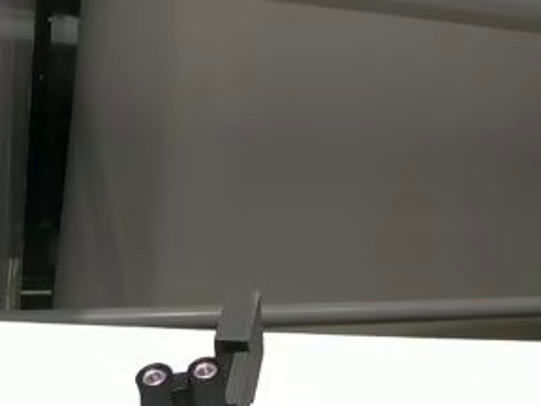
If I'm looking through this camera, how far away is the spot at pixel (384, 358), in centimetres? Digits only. 48.1
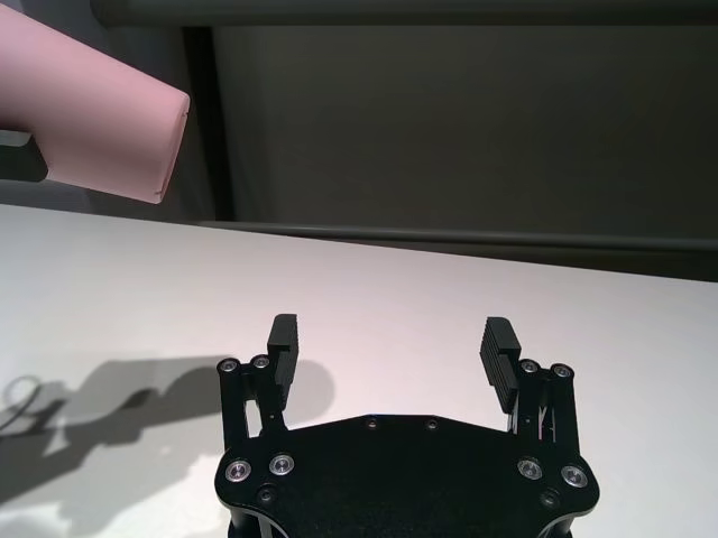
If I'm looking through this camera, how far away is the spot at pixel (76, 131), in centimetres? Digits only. 17.1
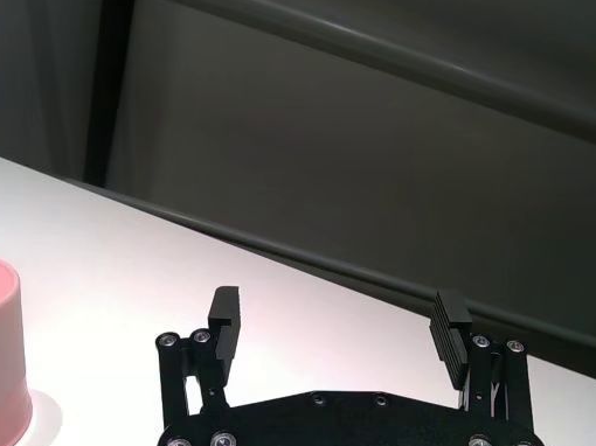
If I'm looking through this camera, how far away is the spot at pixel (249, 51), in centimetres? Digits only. 85.3
